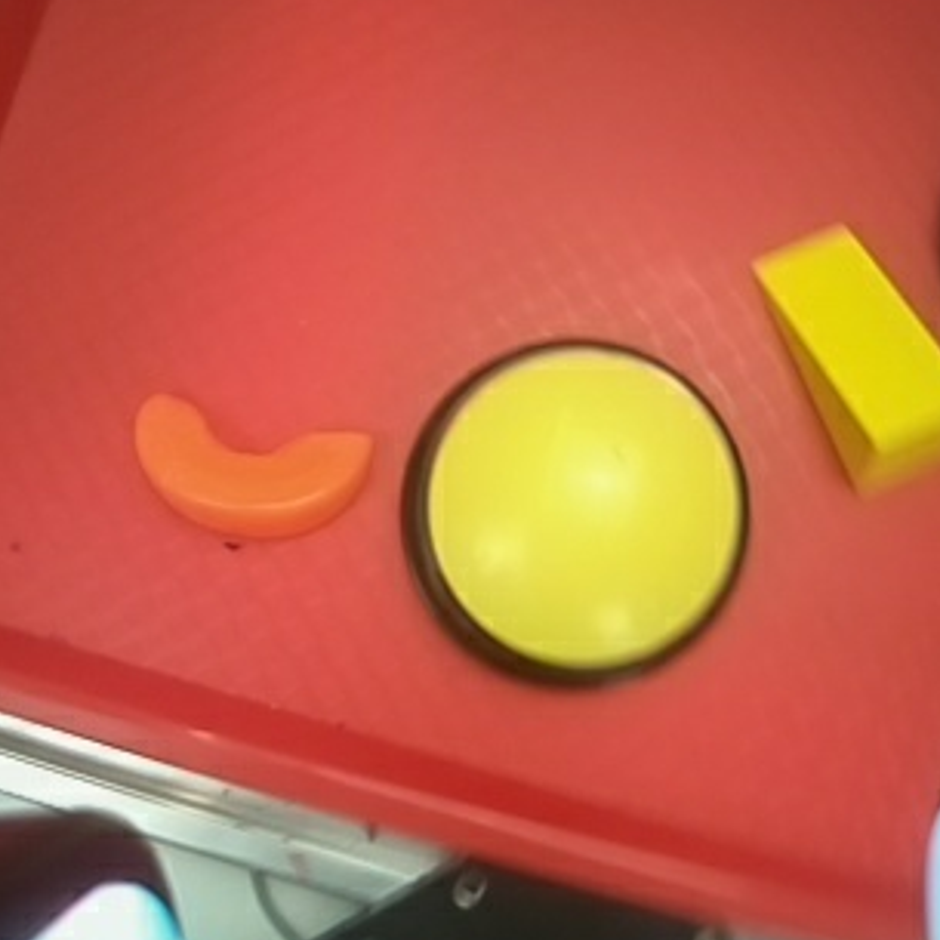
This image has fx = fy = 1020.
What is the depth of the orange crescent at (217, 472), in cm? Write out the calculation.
Real span: about 5.5 cm
Opposite edges: (136, 457), (354, 499)
Span in the image = sqrt((354 - 136)^2 + (499 - 457)^2) = 222 px
Depth = focal length * real span / span in the image = 1020 * 5.5 / 222 = 25.3 cm
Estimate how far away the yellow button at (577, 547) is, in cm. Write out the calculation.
Real span: about 7.9 cm
Opposite edges: (577, 343), (577, 685)
Span in the image = 685 - 343 = 342 px
Depth = focal length * real span / span in the image = 1020 * 7.9 / 342 = 23.6 cm
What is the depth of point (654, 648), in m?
0.233
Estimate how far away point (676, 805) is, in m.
0.258
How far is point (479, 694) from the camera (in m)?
0.258
